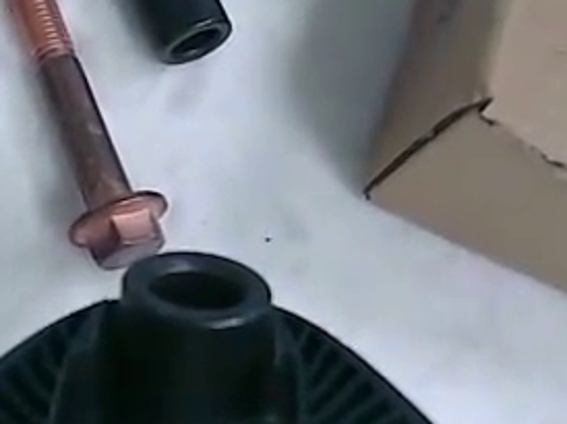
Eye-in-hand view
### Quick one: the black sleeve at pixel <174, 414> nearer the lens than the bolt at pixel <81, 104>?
yes

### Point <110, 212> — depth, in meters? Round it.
0.18 m

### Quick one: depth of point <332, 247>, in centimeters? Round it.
21 cm

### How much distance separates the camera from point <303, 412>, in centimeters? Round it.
11 cm

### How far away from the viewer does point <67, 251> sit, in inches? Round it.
7 in

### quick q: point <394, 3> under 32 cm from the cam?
yes

